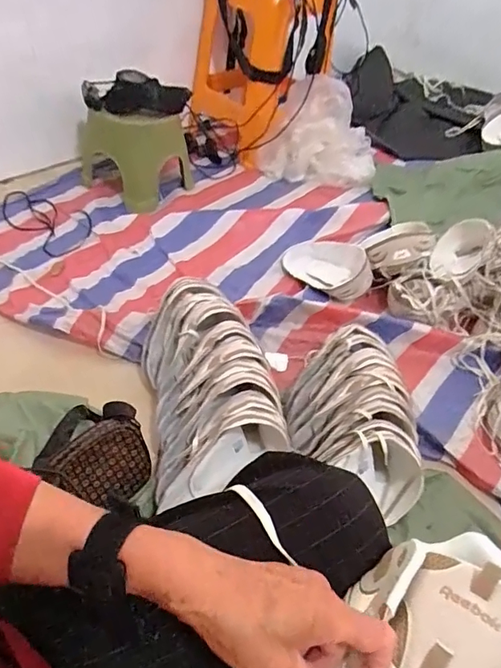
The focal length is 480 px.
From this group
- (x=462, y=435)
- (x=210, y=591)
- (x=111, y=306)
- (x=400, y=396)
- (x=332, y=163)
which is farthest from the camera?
(x=332, y=163)

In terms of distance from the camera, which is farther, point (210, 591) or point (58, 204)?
point (58, 204)

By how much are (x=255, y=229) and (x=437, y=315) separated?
1.940 ft

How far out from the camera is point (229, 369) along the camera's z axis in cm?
85.7

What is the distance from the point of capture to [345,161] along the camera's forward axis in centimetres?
176.1

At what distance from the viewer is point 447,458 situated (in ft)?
3.112

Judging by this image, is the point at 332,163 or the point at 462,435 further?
the point at 332,163

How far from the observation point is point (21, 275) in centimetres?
124.3

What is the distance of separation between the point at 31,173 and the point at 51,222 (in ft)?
1.069

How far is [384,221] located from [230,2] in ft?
2.693

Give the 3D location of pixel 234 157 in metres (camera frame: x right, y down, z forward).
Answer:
(-0.061, -0.599, 1.796)

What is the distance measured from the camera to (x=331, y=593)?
26.3 cm

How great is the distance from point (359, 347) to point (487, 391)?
14.02 inches

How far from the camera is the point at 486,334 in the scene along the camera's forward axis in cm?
117.9

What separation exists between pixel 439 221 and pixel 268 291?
2.335 ft

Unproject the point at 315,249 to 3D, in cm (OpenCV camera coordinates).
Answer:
(17.6, -22.3, 139.5)

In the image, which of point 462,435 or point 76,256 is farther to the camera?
point 76,256

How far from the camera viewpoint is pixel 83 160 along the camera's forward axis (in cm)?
170.9

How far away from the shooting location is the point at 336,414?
860 millimetres

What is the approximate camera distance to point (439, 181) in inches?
66.17

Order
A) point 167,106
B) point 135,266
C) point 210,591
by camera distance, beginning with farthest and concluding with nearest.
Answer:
point 167,106 → point 135,266 → point 210,591

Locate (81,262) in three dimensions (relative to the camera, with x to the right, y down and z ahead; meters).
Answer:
(-0.458, -0.188, 1.316)

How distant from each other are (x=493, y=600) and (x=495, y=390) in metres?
0.890
